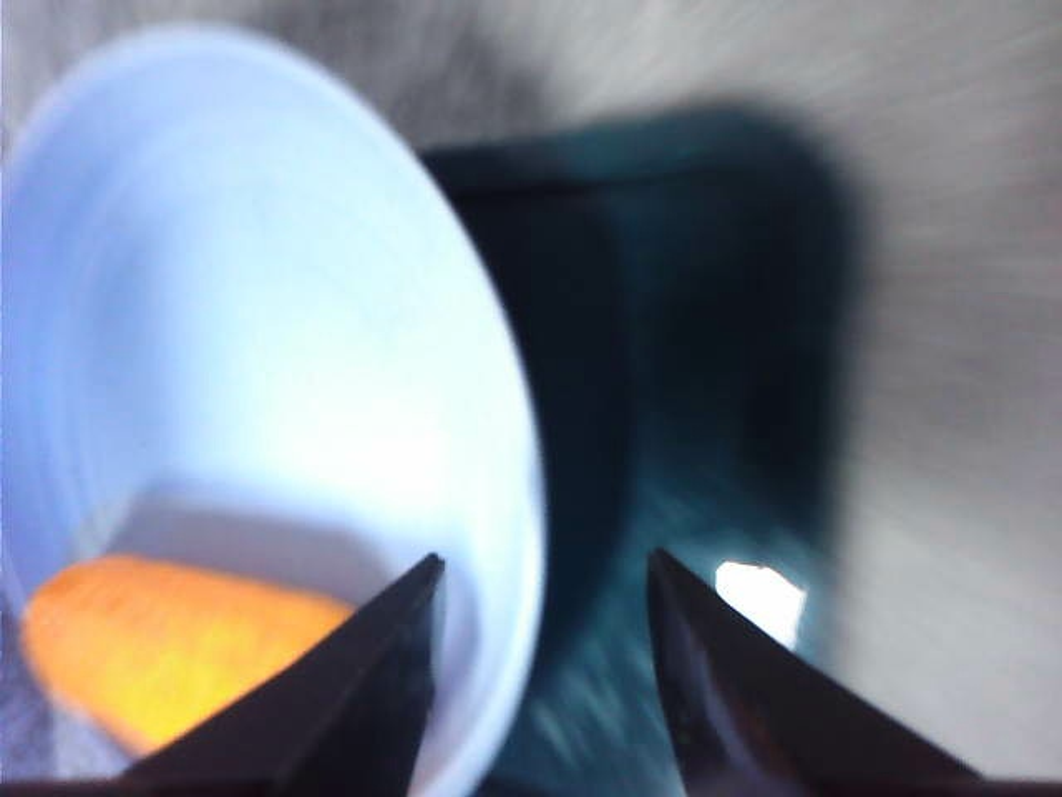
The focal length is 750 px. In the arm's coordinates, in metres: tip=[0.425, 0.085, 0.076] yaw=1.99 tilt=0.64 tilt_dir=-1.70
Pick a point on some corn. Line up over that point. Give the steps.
Corn: pixel (165, 648)
Going straight down, the gripper lands at: (659, 526)
Offset right in the picture ≈ -0.106 m
Offset up in the picture ≈ -0.035 m
Picture right, in the arm's axes = (cos(yaw), sin(yaw)) = (cos(1.99), sin(1.99)) = (-0.407, 0.913)
Picture up, in the arm's axes = (-sin(yaw), cos(yaw)) = (-0.913, -0.407)
Move = offset right * picture right + offset up * picture up = -0.106 * (-0.407, 0.913) + (-0.035) * (-0.913, -0.407) = (0.075, -0.083) m
Goal = tip + move = (0.425, 0.085) + (0.075, -0.083) = (0.500, 0.002) m
Distance to move = sqrt(0.075^2 + (-0.083)^2) = 0.112 m
Lined up to begin with (within 0.02 m)? 0.112 >= 0.02, so no
